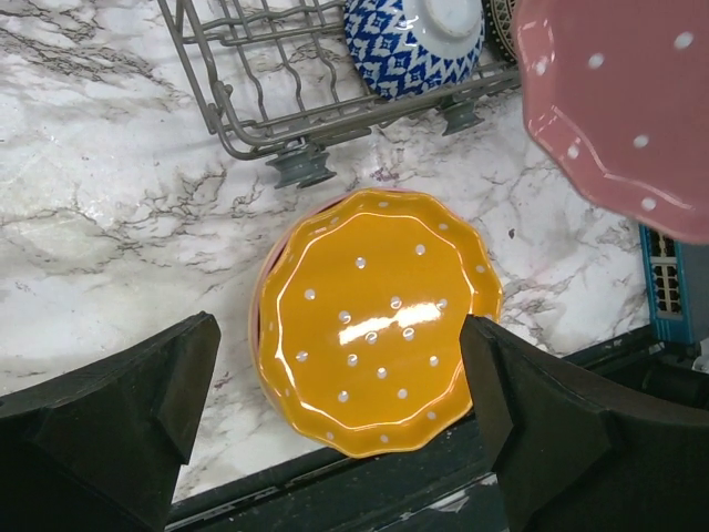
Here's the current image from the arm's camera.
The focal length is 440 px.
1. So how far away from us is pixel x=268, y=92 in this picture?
12.5 inches
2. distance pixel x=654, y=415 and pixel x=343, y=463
13.1 inches
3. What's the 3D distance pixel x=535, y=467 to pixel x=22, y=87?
12.9 inches
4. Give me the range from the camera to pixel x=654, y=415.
2.6 inches
